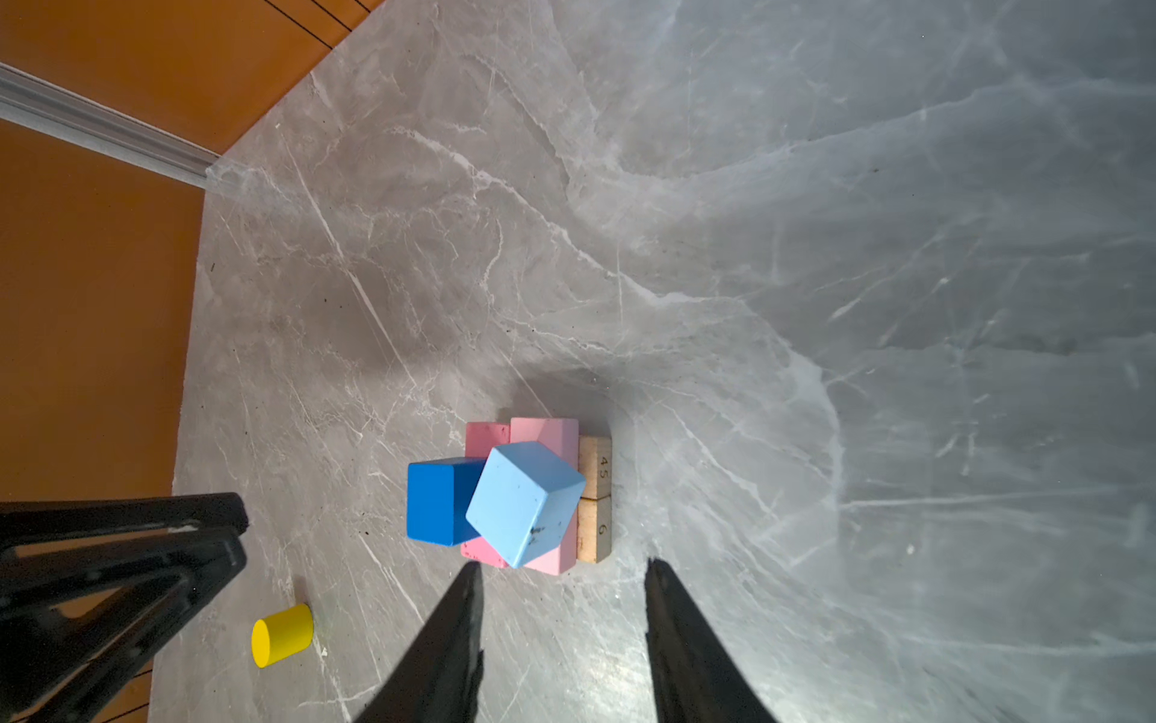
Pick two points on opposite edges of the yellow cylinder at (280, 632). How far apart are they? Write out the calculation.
Physical size: about 3.2 cm
Edge pixels: (274, 614), (290, 656)
Apparent size = sqrt((290 - 274)^2 + (656 - 614)^2) = 45 px
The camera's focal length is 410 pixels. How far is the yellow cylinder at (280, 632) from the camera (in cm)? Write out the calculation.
Depth = focal length * physical size / apparent size = 410 * 3.2 / 45 = 29.2 cm
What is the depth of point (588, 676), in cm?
18.7
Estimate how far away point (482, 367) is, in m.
0.24
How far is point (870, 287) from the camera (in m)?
0.14
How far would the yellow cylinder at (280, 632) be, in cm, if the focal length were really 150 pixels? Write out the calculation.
Depth = focal length * physical size / apparent size = 150 * 3.2 / 45 = 10.7 cm
